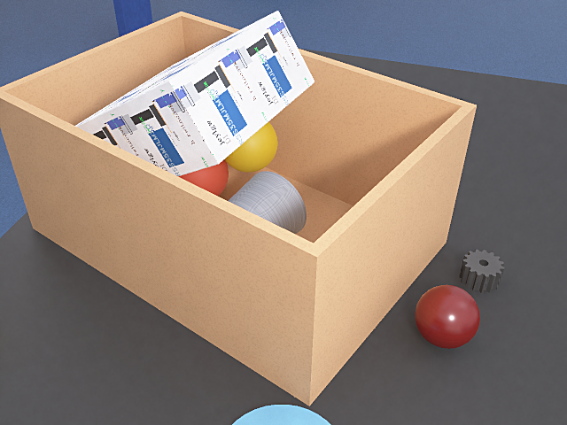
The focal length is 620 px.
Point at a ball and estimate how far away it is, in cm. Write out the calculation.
Location: (447, 316)
Endpoints: (415, 316), (479, 316)
Size in the image = 479 - 415 = 64 px
Real size ≈ 5.4 cm
Depth = focal length · real size / size in the image = 620 · 5.4 / 64 = 52.3 cm
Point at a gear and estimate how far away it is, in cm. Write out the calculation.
Location: (481, 271)
Endpoints: (461, 265), (500, 276)
Size in the image = √((500 - 461)² + (276 - 265)²) = 41 px
Real size ≈ 3.9 cm
Depth = focal length · real size / size in the image = 620 · 3.9 / 41 = 59.0 cm
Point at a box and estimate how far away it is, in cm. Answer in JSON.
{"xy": [207, 100], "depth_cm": 51.6}
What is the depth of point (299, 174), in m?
0.76
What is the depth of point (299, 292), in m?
0.45
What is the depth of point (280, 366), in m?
0.52
